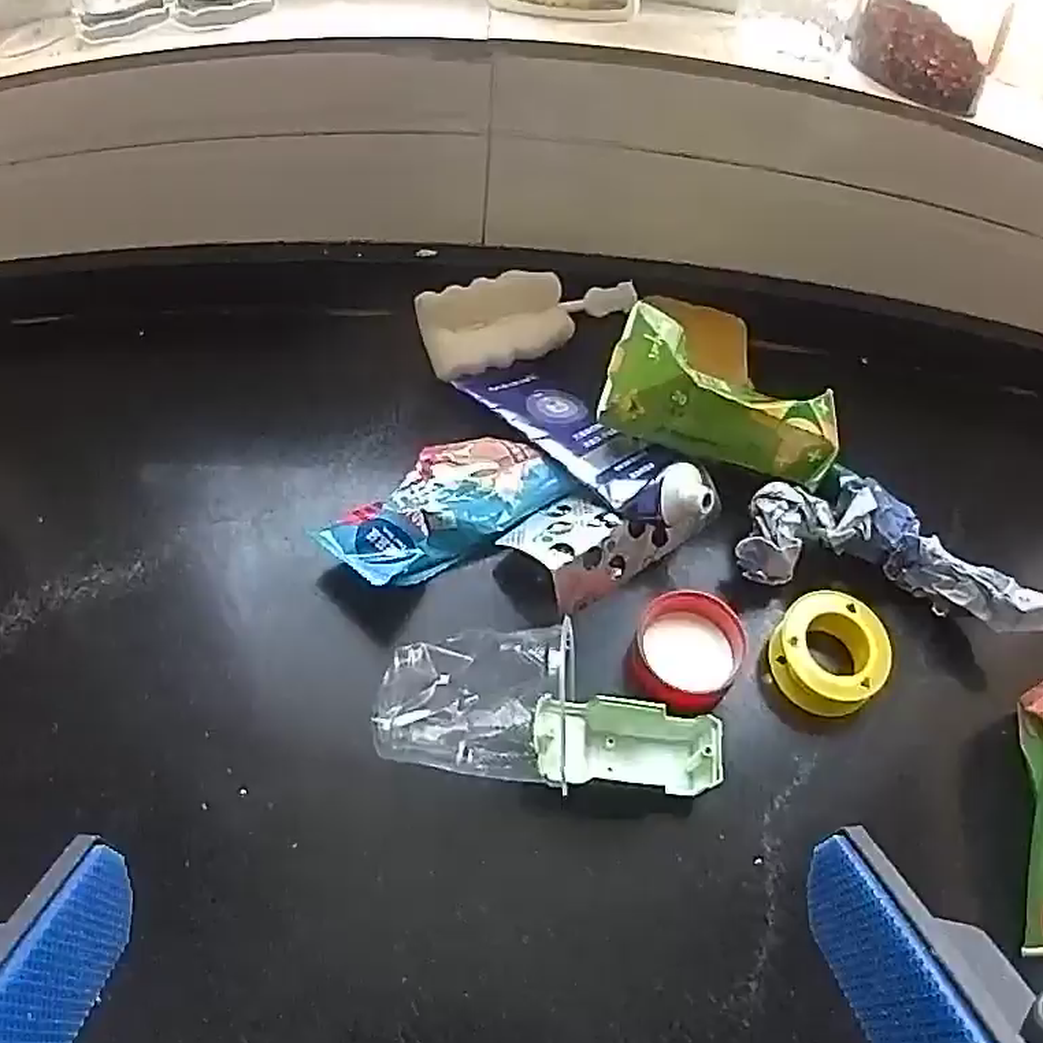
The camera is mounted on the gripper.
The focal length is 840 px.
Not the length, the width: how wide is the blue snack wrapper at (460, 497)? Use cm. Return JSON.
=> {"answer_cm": 5.0}
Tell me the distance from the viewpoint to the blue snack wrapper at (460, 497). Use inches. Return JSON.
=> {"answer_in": 15.3}
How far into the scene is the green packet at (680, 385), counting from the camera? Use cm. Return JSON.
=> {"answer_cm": 36.8}
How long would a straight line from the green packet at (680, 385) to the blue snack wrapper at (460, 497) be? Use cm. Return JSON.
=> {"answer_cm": 11.5}
